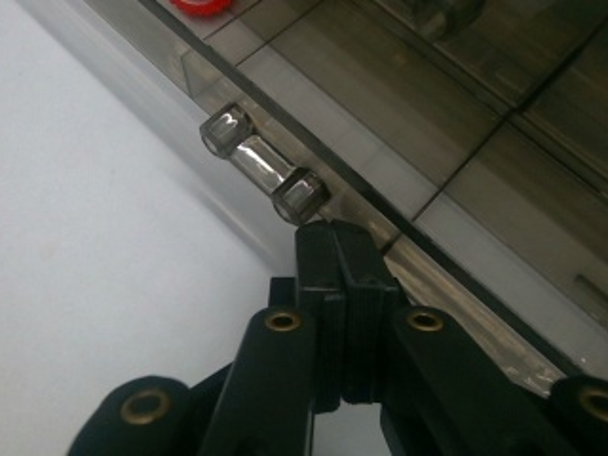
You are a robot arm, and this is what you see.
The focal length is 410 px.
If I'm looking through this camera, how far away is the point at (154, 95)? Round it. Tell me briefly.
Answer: 13 centimetres, roughly.
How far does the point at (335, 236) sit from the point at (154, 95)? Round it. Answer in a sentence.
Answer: It comes to 8 centimetres.
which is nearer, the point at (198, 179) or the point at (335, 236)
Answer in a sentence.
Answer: It's the point at (335, 236).
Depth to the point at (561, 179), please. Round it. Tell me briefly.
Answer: Looks like 13 centimetres.
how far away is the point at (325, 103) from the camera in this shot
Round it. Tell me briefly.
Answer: Close to 13 centimetres.
